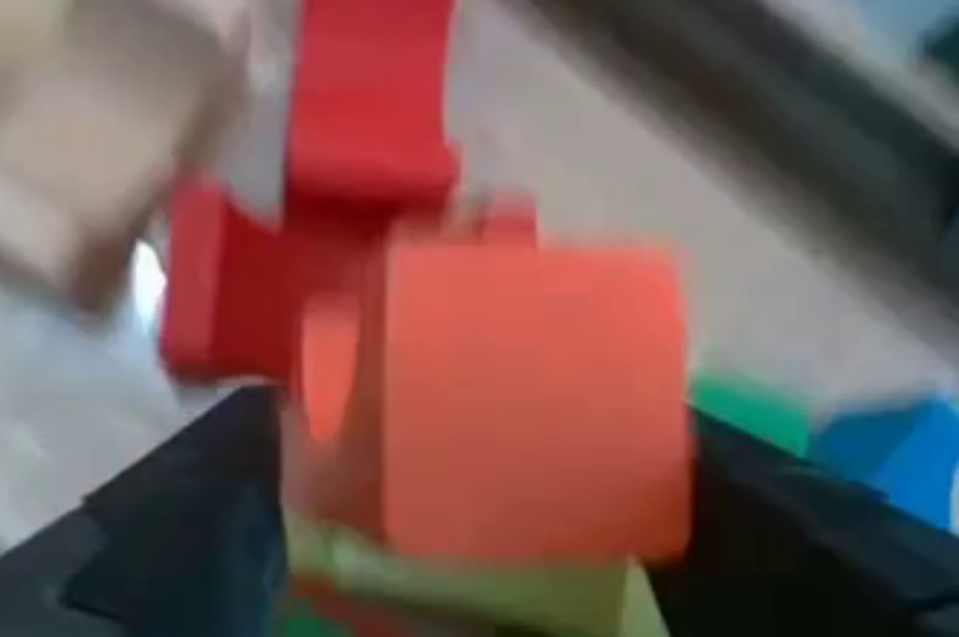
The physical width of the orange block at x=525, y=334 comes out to 2.6 cm.
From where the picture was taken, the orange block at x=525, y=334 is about 7.9 cm away.
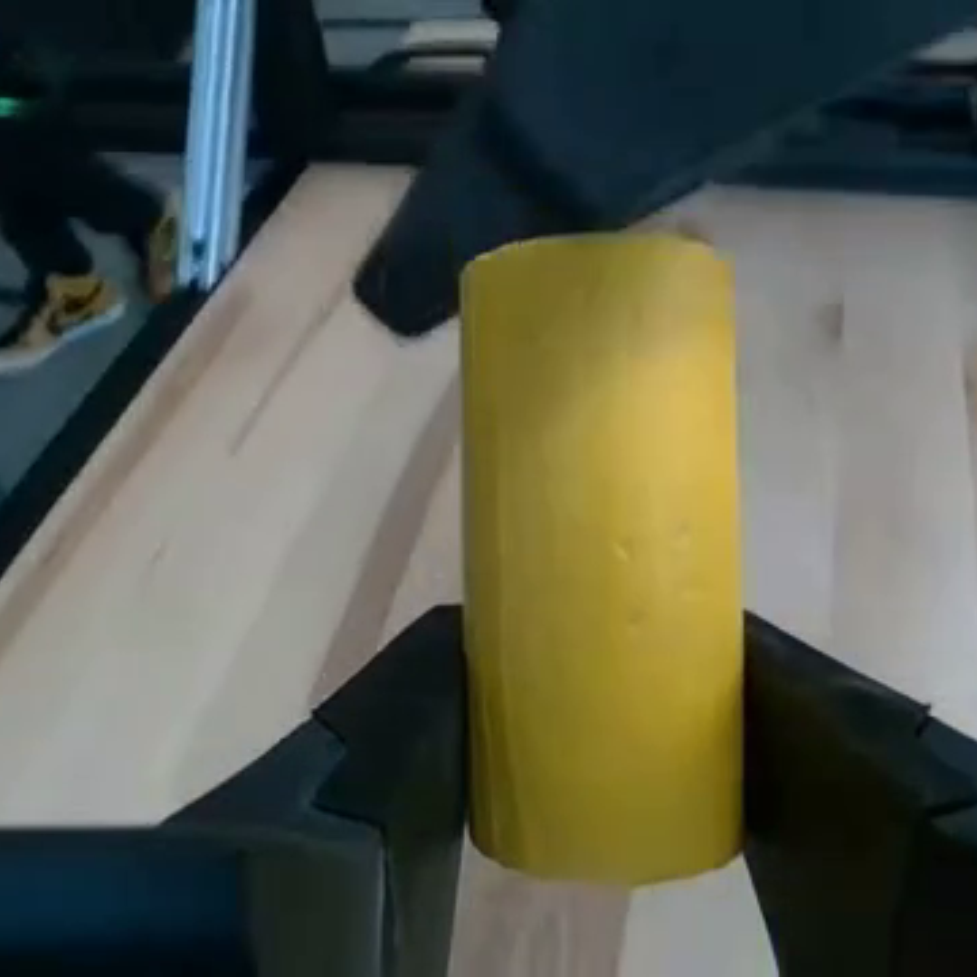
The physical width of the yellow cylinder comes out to 2.7 cm.
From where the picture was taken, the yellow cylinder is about 8.3 cm away.
